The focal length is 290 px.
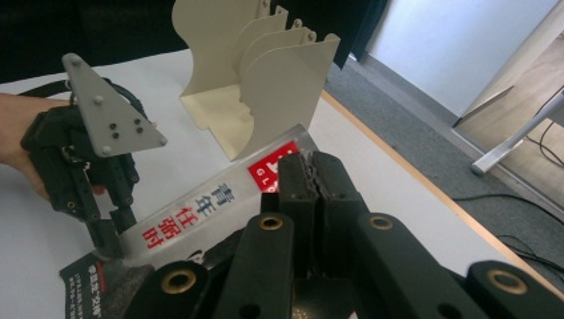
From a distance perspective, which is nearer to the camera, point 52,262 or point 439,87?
point 52,262

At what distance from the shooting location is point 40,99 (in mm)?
238

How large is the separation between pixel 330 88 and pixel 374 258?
175.3cm

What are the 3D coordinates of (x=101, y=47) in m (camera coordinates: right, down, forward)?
(-0.700, -0.437, 1.118)

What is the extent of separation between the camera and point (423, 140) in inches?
61.79

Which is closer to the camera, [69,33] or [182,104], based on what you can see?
[182,104]

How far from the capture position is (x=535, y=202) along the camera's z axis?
1413mm

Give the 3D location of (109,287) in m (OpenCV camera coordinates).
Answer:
(-0.166, 0.125, 0.278)

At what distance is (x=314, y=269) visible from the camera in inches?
3.44

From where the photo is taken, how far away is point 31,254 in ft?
0.957

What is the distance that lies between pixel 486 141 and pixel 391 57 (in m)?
0.745

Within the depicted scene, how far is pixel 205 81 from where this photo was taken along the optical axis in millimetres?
491

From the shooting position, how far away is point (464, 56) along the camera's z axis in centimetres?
150.8

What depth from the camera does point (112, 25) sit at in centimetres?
109.0

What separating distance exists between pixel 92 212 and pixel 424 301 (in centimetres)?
27.5

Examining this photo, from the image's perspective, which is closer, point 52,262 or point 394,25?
point 52,262

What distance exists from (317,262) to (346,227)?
0.047 feet
